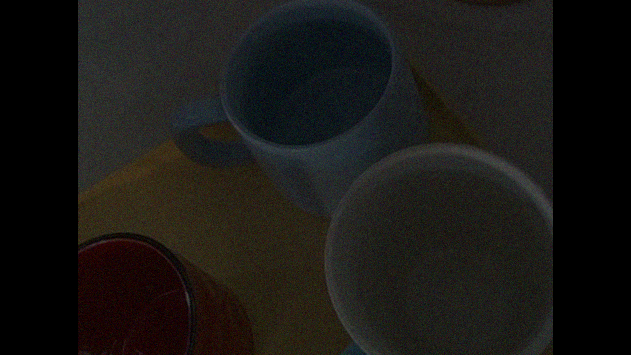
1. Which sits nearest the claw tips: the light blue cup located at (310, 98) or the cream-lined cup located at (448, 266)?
the cream-lined cup
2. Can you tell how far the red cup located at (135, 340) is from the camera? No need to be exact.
~29 cm
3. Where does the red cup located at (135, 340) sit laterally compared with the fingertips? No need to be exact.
10 cm left
